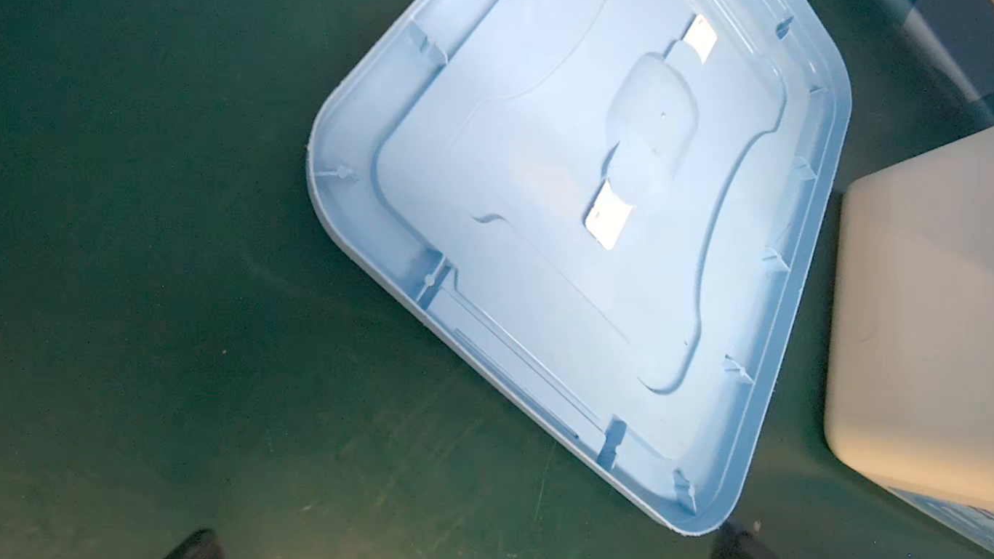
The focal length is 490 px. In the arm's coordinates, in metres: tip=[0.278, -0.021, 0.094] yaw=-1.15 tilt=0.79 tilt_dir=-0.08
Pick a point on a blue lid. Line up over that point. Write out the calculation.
Blue lid: pixel (578, 141)
Spot straight below the gripper: (350, 472)
Error right in the image ≈ 0.098 m
Error up in the image ≈ 0.129 m
Image right, in the arm's axes = (cos(yaw), sin(yaw)) = (cos(-1.15), sin(-1.15)) = (0.408, -0.913)
Image up, in the arm's axes = (-sin(yaw), cos(yaw)) = (0.913, 0.408)
Move = error right * image right + error up * image up = 0.098 * (0.408, -0.913) + 0.129 * (0.913, 0.408) = (0.158, -0.037) m
New position = tip + move = (0.278, -0.021) + (0.158, -0.037) = (0.436, -0.058) m
Distance to move = sqrt(0.158^2 + (-0.037)^2) = 0.162 m
Lined up already (within 0.02 m)? 0.162 >= 0.02, so no
